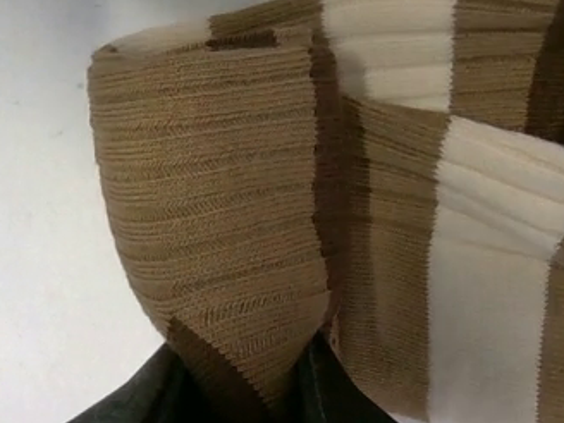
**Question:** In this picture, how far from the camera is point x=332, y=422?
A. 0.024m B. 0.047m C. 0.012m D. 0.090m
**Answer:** D.

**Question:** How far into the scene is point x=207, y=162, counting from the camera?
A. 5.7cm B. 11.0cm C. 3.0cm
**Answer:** B.

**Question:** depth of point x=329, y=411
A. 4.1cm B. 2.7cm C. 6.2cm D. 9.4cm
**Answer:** D.

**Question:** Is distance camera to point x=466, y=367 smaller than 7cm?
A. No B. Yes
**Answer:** A.

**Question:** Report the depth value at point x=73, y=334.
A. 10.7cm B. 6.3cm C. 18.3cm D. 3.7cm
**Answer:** C.

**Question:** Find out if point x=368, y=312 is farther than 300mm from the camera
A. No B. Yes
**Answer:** A.

